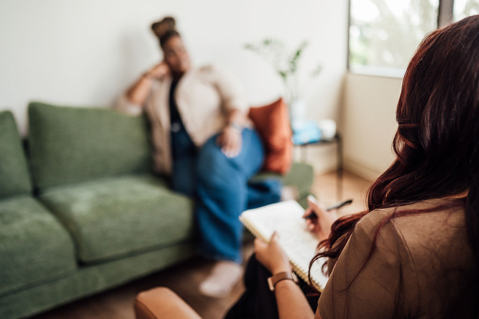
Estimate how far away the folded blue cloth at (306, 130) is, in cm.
260.0
